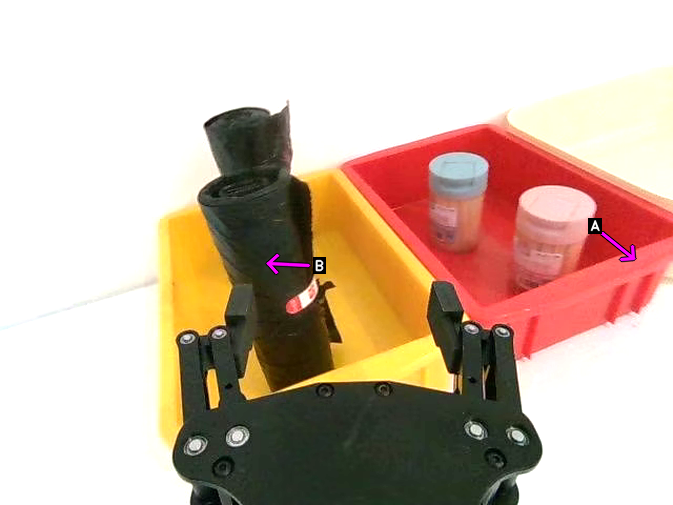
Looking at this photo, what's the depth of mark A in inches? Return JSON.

{"value_in": 10.4}

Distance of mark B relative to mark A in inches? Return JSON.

{"value_in": 9.1}

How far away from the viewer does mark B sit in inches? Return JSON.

{"value_in": 8.4}

